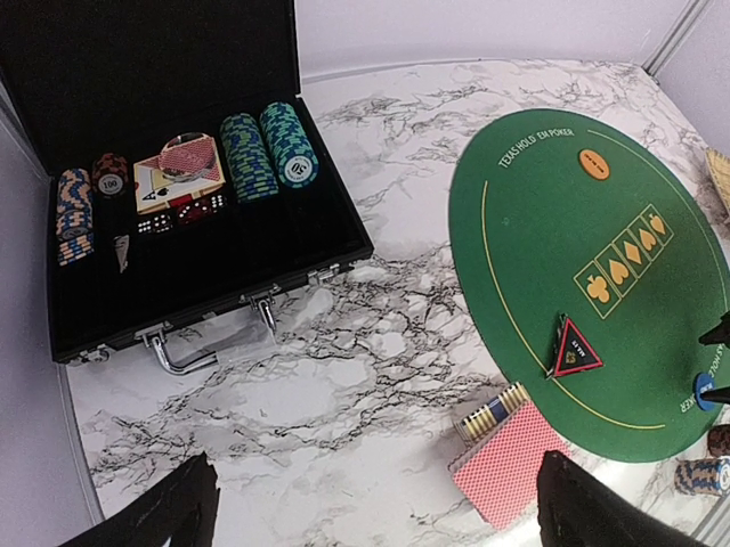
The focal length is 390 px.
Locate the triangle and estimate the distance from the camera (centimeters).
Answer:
(574, 347), 32.9 centimeters

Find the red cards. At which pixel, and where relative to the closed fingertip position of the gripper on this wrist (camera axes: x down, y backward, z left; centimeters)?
(511, 462), offset (8.6, -16.7, -10.6)

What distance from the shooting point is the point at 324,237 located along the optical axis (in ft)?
1.097

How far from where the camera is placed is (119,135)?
31.8 centimetres

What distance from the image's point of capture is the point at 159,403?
27.6cm

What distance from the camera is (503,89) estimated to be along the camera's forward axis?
490 millimetres

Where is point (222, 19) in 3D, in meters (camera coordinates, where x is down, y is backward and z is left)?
(-0.247, -0.287, 0.141)

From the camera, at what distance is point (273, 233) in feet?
1.094

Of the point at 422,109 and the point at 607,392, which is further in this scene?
the point at 422,109

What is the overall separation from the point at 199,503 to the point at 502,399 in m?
0.265

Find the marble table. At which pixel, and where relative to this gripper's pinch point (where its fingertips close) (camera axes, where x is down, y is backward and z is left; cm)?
[341, 376], offset (2.5, -21.4, 2.6)

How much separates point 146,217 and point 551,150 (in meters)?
0.478

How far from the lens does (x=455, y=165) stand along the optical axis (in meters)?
0.411

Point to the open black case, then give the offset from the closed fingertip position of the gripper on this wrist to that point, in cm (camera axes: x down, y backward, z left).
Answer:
(204, 262), offset (-6.9, -22.4, 14.8)

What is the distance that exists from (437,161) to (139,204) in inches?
12.39

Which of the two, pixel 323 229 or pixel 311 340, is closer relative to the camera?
pixel 311 340

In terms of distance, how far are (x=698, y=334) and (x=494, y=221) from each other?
1.051 feet

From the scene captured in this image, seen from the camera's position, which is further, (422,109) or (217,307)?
(422,109)

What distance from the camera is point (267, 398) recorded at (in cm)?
29.2

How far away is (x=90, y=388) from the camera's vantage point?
0.888ft

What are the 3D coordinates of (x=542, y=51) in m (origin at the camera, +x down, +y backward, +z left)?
(-0.407, -0.554, -0.302)
